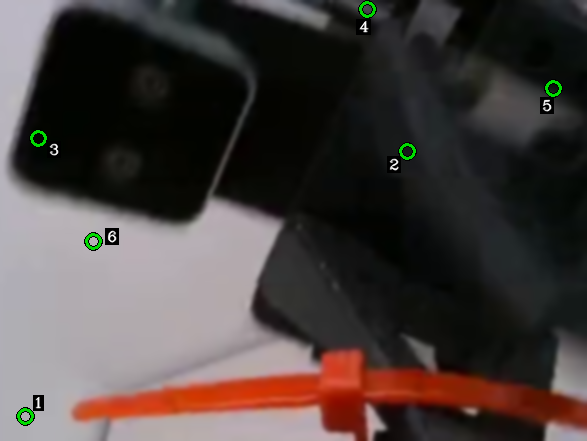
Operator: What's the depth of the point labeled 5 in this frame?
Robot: ~5.6in
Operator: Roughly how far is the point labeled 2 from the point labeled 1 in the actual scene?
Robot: ~30.6in
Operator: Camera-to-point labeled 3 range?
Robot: ~5.5in
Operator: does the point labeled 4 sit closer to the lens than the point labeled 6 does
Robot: Yes
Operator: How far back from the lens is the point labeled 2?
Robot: ~4.5in
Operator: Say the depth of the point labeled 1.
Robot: ~30.6in
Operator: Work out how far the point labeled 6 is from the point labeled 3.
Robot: ~31.7in
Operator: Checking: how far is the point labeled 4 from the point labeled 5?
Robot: ~2.4in
